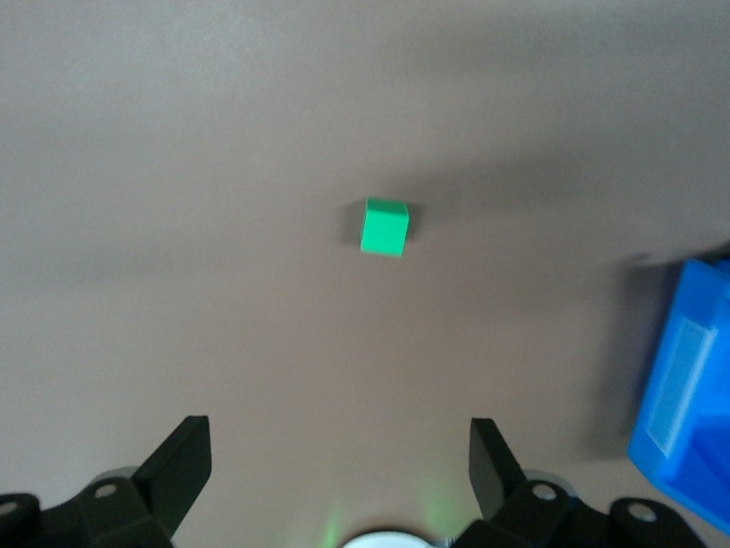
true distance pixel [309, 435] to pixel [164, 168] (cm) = 32.1
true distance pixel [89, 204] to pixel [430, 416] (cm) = 39.2
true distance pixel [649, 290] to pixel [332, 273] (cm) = 29.9
